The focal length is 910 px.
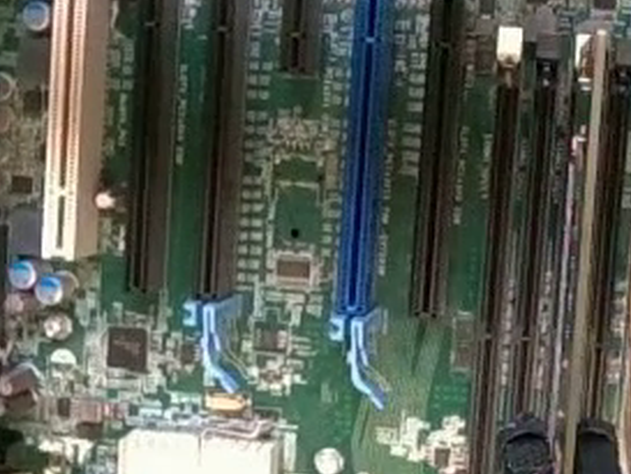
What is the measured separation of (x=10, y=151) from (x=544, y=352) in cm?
16.3

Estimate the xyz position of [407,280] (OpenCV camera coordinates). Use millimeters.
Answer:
(27, 12, 259)

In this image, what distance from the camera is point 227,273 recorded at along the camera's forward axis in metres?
0.268

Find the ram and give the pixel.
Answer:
(590, 216)

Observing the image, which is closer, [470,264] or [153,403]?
[470,264]

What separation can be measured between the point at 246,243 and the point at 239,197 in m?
0.013

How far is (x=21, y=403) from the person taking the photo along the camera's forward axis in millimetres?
285

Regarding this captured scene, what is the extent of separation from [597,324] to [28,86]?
0.574 ft

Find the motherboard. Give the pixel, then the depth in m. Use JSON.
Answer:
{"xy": [299, 216], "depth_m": 0.265}

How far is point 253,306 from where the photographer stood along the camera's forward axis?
10.66 inches

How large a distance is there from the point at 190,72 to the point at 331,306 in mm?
78

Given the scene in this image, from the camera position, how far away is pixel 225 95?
0.844 feet

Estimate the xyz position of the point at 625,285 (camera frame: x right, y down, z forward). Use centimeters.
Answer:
(8.6, 1.4, 24.4)

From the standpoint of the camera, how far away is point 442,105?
0.243 meters

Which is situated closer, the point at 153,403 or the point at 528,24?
the point at 528,24

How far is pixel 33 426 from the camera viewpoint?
28.9cm

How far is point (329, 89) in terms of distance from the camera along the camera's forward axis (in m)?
0.259

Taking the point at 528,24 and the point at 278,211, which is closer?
the point at 528,24

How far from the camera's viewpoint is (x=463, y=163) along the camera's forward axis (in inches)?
9.91
